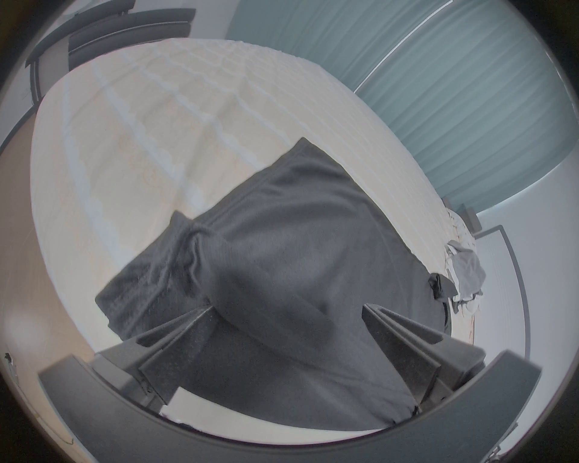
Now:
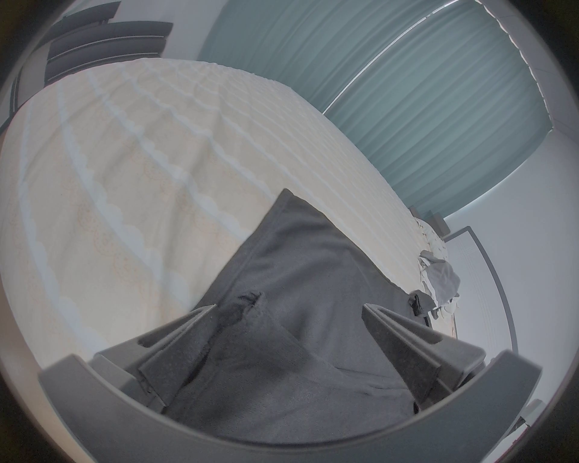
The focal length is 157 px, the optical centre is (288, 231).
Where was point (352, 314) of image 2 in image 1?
[365, 265]
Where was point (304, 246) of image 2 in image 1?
[318, 187]
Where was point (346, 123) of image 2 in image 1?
[377, 103]
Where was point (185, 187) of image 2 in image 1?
[211, 126]
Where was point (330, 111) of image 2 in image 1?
[361, 90]
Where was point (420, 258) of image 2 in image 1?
[447, 246]
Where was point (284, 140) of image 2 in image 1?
[307, 105]
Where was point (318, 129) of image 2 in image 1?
[346, 103]
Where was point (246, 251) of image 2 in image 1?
[260, 177]
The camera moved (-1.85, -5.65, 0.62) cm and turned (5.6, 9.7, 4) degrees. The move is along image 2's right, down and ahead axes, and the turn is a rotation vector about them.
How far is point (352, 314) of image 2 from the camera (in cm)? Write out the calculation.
In image 1: (365, 265)
Lens distortion: too large to triangulate
Estimated depth ≈ 19.2 cm
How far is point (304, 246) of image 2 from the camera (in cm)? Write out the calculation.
In image 1: (318, 187)
Lens distortion: small
Without the rotation = (318, 187) rotated by (-5.6, -9.7, -4) degrees = (288, 203)
Parallax in y = 203 - 246 = -43 px
Pixels from centre = 203 - 231 = -28 px
Depth = (focal length · move down - pixels from centre · move ahead) / parallax = (157 · (-5.65) - (-28) · 0.62) / (-43) = (-887.05 - (-17.36)) / (-43) = -869.69 / (-43) = 20.2 cm
